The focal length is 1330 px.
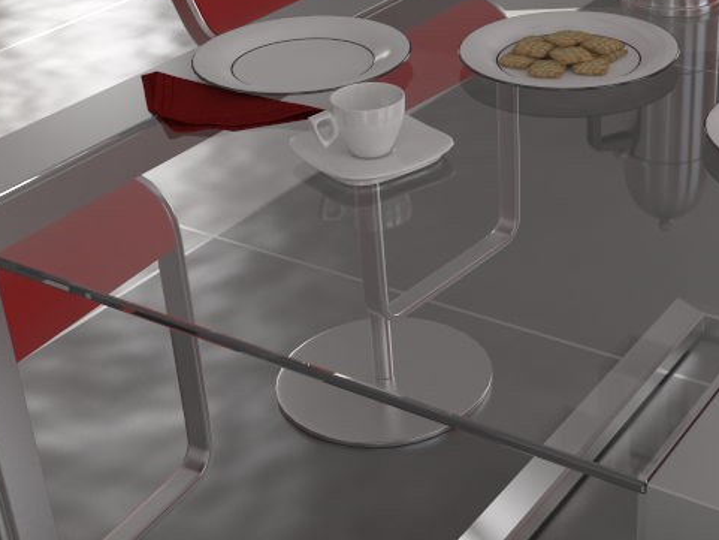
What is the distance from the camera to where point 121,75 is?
4.16 meters

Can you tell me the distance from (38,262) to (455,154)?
1.14 ft

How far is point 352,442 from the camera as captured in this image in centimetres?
242

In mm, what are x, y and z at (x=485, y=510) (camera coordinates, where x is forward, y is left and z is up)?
(2224, -211, -404)

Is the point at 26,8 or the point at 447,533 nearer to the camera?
the point at 447,533

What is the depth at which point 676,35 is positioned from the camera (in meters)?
1.33

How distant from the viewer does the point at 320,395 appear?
255 centimetres

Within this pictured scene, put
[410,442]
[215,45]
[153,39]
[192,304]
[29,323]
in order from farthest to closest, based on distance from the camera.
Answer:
[153,39] → [410,442] → [29,323] → [215,45] → [192,304]

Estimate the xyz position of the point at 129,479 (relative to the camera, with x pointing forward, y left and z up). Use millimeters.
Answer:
(2401, 404, -369)

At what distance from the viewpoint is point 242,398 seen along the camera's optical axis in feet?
8.49

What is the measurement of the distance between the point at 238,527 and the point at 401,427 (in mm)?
362

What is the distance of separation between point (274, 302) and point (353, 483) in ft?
4.75

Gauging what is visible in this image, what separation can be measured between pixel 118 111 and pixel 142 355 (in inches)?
61.0

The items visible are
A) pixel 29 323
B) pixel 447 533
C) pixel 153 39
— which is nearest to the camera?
pixel 29 323

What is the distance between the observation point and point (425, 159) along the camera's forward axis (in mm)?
1085

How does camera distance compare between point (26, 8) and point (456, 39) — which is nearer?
point (456, 39)

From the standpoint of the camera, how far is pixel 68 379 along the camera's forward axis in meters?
2.70

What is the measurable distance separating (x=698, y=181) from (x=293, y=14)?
585 millimetres

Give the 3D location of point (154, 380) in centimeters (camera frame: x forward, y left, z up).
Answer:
(267, 40, -22)

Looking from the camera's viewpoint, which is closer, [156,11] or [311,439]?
[311,439]

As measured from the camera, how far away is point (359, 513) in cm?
226

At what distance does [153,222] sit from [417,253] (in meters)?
0.22

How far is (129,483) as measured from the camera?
94.1 inches
